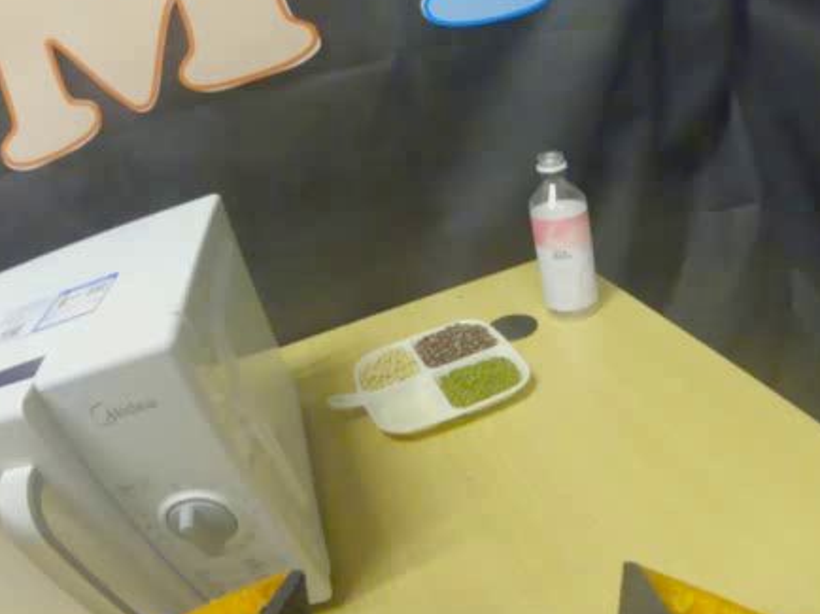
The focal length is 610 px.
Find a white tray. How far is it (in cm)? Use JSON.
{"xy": [405, 405], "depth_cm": 54.9}
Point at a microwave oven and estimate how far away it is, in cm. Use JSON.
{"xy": [78, 386], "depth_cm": 24.3}
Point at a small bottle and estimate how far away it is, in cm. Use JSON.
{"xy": [556, 206], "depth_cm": 57.3}
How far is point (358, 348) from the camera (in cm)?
67.2
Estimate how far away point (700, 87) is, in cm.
71.7
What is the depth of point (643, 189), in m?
0.767
